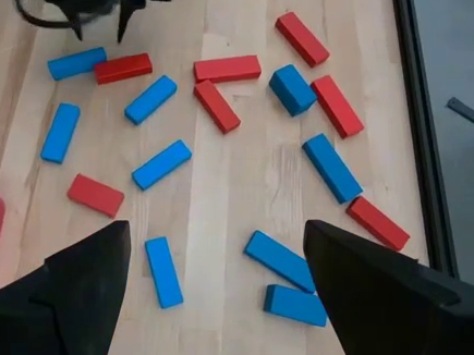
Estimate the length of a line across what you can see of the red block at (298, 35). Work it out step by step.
Physical span ≈ 9.4 cm
Endpoints: (281, 15), (322, 62)
Span in pixels = √((322 − 281)² + (62 − 15)²) = 62 px
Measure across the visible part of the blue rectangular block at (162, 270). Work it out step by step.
Physical span ≈ 7.5 cm
Endpoints: (154, 238), (172, 305)
Span in pixels = √((172 − 154)² + (305 − 238)²) = 69 px
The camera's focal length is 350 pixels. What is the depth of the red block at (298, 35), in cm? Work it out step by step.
Distance from the camera = focal length × physical span ÷ span in pixels = 350 × 9.4 ÷ 62 = 53.1 cm
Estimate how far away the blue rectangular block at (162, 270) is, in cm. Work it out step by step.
Distance from the camera = focal length × physical span ÷ span in pixels = 350 × 7.5 ÷ 69 = 38.0 cm
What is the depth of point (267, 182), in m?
0.446
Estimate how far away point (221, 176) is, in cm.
44.4
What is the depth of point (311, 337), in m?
0.391
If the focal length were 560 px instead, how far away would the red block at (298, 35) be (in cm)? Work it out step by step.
Distance from the camera = focal length × physical span ÷ span in pixels = 560 × 9.4 ÷ 62 = 84.9 cm
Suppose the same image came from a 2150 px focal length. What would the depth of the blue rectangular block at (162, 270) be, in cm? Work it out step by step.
Distance from the camera = focal length × physical span ÷ span in pixels = 2150 × 7.5 ÷ 69 = 233.7 cm
